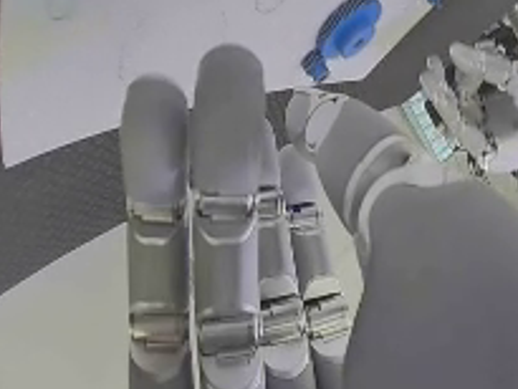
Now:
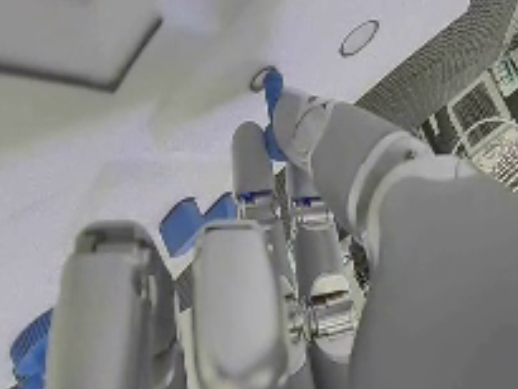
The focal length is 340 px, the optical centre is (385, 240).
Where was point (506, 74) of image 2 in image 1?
out of view
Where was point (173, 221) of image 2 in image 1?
out of view
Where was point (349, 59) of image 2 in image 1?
out of view
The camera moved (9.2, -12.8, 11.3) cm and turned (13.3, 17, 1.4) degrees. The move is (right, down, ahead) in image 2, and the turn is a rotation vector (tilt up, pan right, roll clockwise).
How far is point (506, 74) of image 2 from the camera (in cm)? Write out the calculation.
Same point in image 1: out of view, so can't triangulate
Depth: about 295.2 cm
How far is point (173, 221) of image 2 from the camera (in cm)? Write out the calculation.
Same point in image 1: out of view, so can't triangulate
Depth: about 15.6 cm
